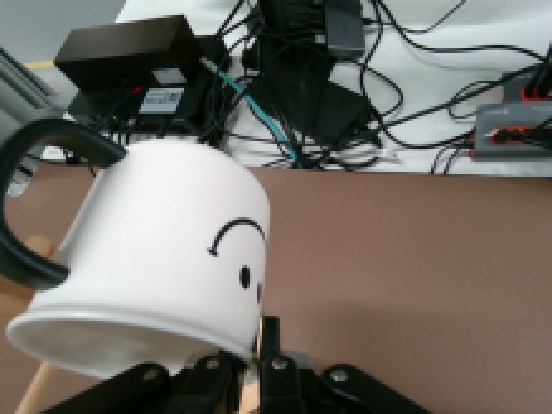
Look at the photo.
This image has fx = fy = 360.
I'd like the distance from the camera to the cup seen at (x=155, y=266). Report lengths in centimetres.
12.1 centimeters.

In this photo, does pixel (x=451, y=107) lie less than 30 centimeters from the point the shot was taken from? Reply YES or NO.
NO.

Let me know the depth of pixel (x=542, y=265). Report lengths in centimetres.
37.8 centimeters.

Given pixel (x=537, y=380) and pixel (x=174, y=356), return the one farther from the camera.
Pixel (x=537, y=380).

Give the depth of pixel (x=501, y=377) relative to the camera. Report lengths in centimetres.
34.1 centimeters.

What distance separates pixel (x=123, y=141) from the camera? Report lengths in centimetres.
61.6 centimeters.

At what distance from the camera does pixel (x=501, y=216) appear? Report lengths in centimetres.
41.1 centimeters.

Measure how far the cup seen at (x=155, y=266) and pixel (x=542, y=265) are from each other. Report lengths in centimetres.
41.7 centimeters.

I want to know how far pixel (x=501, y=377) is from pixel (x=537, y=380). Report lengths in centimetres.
3.0 centimeters.

